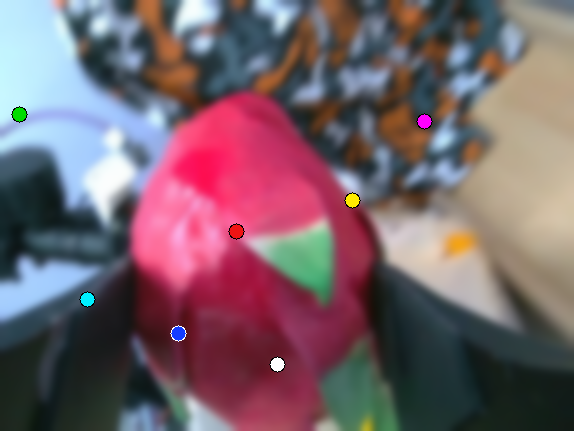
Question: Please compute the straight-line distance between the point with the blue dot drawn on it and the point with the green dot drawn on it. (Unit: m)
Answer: Close to 0.662 m.

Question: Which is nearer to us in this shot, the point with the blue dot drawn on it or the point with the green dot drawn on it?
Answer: The closer one is the point with the blue dot drawn on it.

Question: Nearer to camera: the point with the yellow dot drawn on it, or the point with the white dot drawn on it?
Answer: The point with the white dot drawn on it.

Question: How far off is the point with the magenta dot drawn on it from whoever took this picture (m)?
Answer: Depth: 0.545 m.

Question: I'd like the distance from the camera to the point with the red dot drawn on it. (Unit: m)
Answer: Its depth is about 0.106 m.

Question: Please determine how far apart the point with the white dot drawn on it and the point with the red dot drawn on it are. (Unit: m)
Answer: About 0.040 m.

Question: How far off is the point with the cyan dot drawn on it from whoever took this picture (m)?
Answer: I'd estimate 0.099 m.

